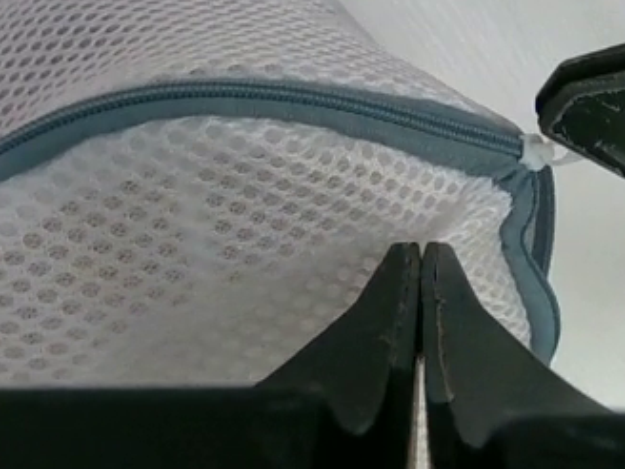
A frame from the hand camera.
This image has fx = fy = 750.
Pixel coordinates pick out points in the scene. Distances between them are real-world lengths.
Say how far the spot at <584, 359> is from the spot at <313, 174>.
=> About 29.8 centimeters, straight-line.
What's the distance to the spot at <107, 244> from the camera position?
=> Around 14.2 centimeters.
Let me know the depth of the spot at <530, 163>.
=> Close to 15.5 centimeters.
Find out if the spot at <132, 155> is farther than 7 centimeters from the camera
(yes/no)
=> Yes.
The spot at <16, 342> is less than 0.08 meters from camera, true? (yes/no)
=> No.
